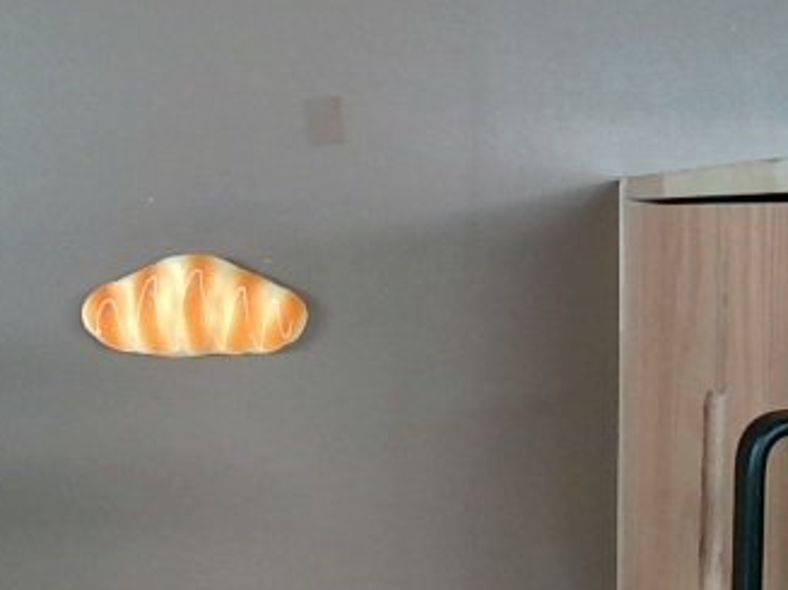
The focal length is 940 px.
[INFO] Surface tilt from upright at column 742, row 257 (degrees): 0
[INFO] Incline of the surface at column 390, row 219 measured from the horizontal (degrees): 0
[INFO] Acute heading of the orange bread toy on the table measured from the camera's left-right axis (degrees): 1
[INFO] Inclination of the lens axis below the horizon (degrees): 84
